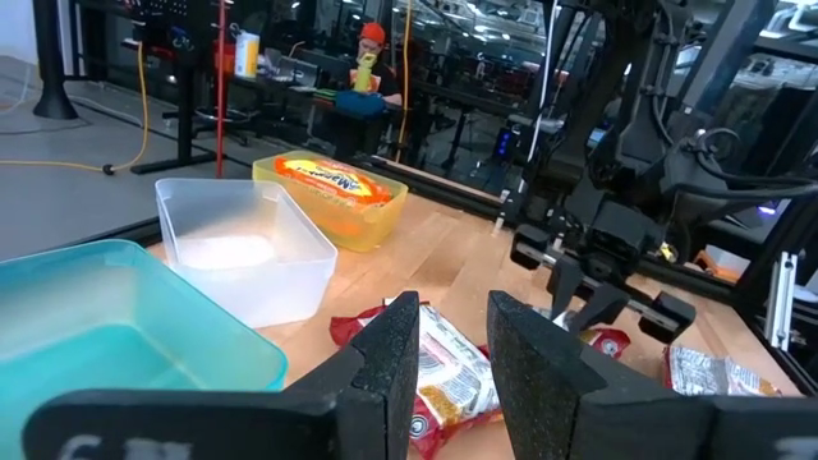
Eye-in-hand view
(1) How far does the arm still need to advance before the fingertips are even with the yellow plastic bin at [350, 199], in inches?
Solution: 15.2
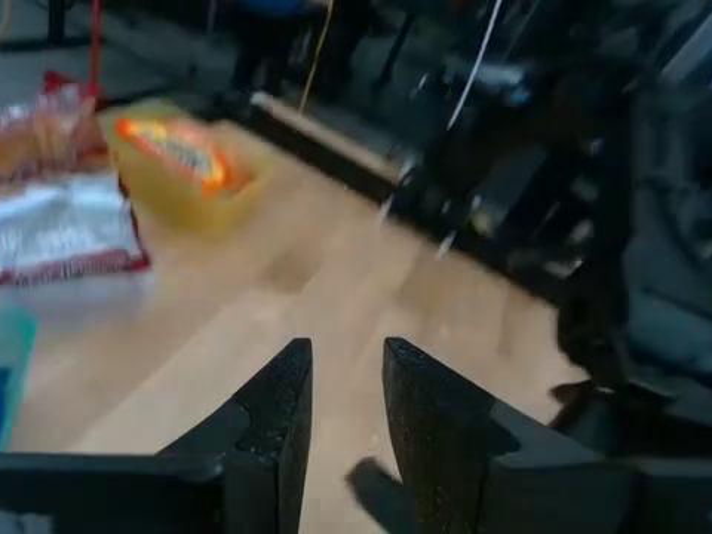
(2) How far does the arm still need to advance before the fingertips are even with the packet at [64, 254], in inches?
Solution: 10.2
